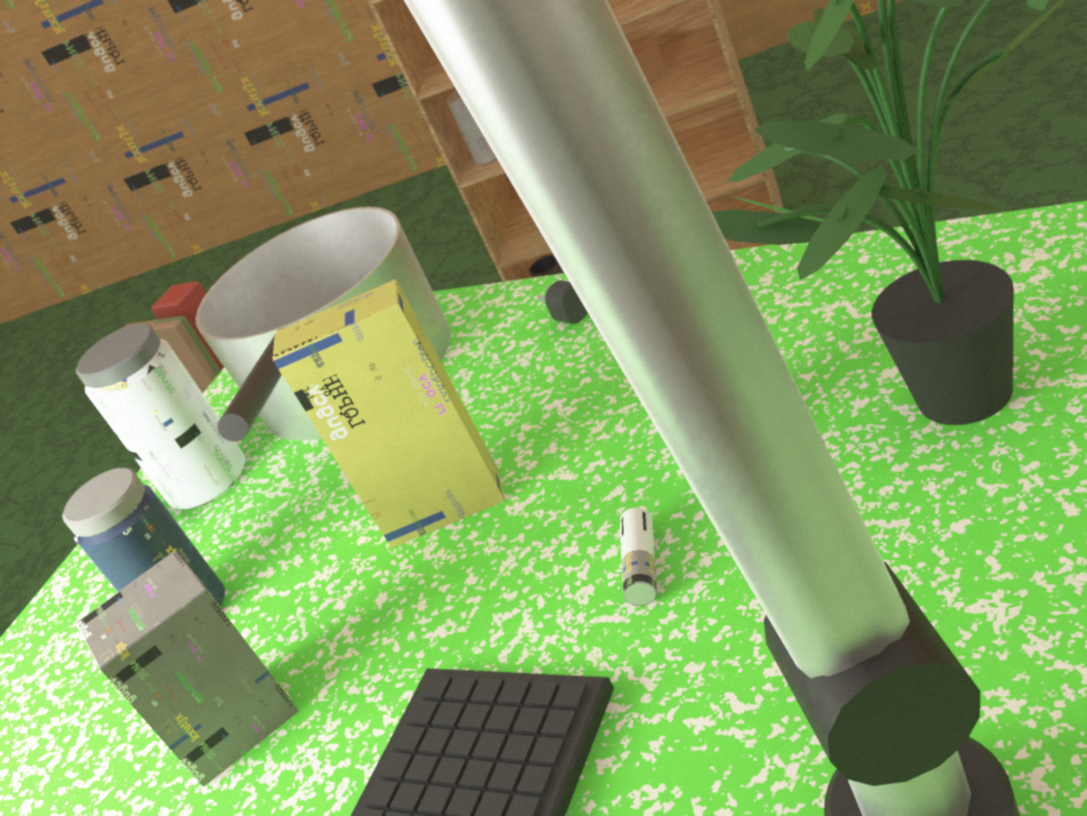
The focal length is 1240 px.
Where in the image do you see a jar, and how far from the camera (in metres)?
(130, 530), 0.874 metres

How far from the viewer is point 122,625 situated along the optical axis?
76.0 cm

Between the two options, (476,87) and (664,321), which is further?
(664,321)

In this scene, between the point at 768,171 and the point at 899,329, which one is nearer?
the point at 899,329

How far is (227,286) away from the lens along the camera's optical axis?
3.799 feet

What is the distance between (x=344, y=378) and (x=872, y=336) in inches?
14.87

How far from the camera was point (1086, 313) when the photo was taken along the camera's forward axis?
82.7 cm

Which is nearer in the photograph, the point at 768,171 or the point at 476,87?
the point at 476,87

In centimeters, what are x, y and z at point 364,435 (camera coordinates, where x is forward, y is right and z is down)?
(86.5, -12.5, 1.9)

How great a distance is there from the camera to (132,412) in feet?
3.315

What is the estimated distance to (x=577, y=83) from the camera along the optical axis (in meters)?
0.338

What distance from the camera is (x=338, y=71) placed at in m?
3.201

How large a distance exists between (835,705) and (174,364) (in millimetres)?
710

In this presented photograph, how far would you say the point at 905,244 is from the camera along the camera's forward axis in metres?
0.743

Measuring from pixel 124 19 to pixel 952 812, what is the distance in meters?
3.113

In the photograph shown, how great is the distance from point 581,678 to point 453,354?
0.452m

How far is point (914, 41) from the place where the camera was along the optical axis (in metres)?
2.824

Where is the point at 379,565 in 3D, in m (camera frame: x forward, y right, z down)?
(0.911, -0.120, 0.115)
